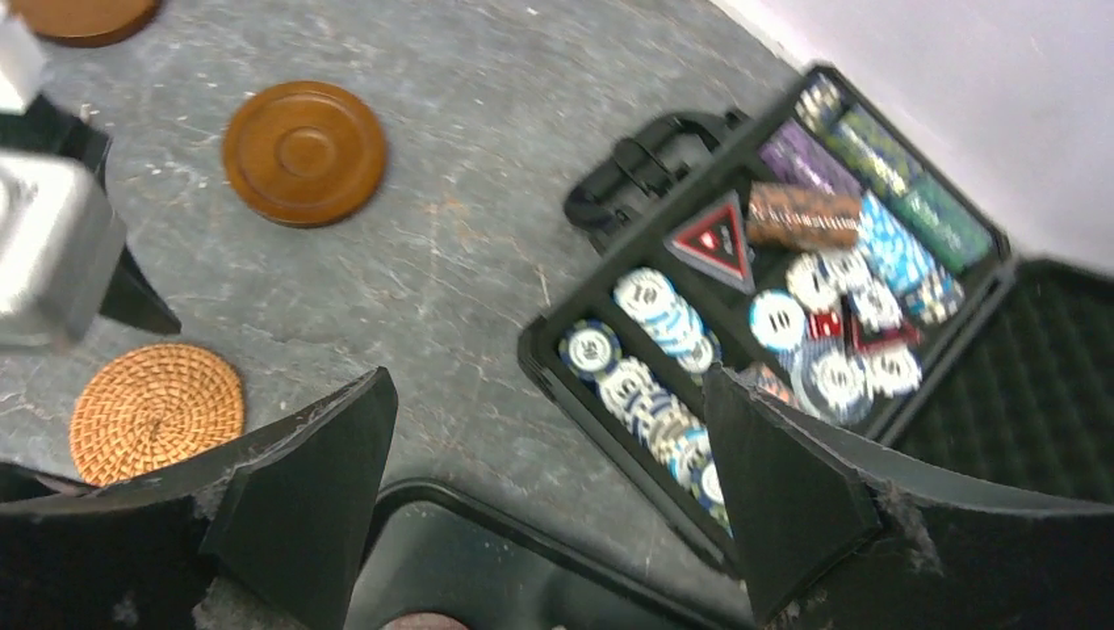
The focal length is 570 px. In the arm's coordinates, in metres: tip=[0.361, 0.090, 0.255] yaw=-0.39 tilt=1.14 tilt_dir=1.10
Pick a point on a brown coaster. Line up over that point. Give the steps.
Brown coaster: at (160, 403)
Going straight down, the gripper lands at: (491, 430)
Offset right in the picture ≈ -0.206 m
Offset up in the picture ≈ 0.014 m
Picture right, in the arm's axes = (cos(yaw), sin(yaw)) = (cos(-0.39), sin(-0.39)) = (0.925, -0.380)
Picture up, in the arm's axes = (-sin(yaw), cos(yaw)) = (0.380, 0.925)
Move = offset right * picture right + offset up * picture up = -0.206 * (0.925, -0.380) + 0.014 * (0.380, 0.925) = (-0.185, 0.091) m
Goal = tip + move = (0.361, 0.090) + (-0.185, 0.091) = (0.176, 0.181) m
Distance to move = sqrt((-0.185)^2 + 0.091^2) = 0.206 m
Lined up before moving (within 0.02 m)? 0.206 >= 0.02, so no
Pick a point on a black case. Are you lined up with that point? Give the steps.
Black case: at (964, 347)
Going straight down, the gripper lands at: (491, 430)
Offset right in the picture ≈ 0.327 m
Offset up in the picture ≈ 0.057 m
Picture right, in the arm's axes = (cos(yaw), sin(yaw)) = (cos(-0.39), sin(-0.39)) = (0.925, -0.380)
Picture up, in the arm's axes = (-sin(yaw), cos(yaw)) = (0.380, 0.925)
Move = offset right * picture right + offset up * picture up = 0.327 * (0.925, -0.380) + 0.057 * (0.380, 0.925) = (0.324, -0.072) m
Goal = tip + move = (0.361, 0.090) + (0.324, -0.072) = (0.685, 0.018) m
Distance to move = sqrt(0.324^2 + (-0.072)^2) = 0.332 m
Lined up (within 0.02 m)? 0.332 >= 0.02, so no
